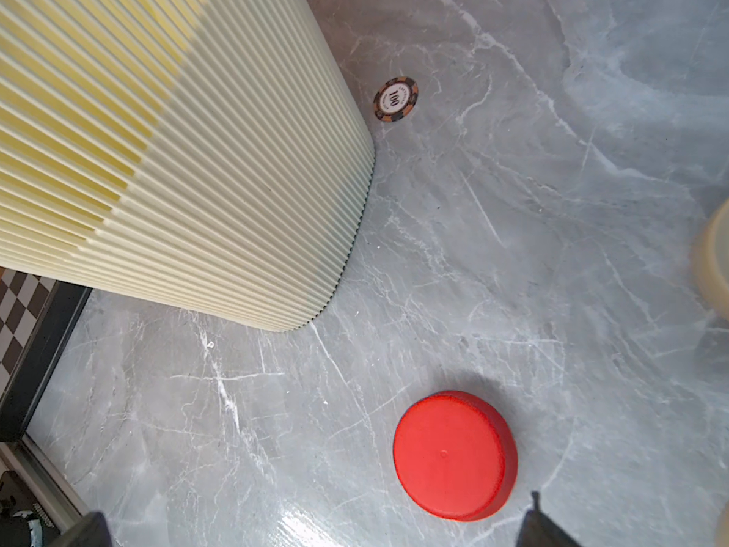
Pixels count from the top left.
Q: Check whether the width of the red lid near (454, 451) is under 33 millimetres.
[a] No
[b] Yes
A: a
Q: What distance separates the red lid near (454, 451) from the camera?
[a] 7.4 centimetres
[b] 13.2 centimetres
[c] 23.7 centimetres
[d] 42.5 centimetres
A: c
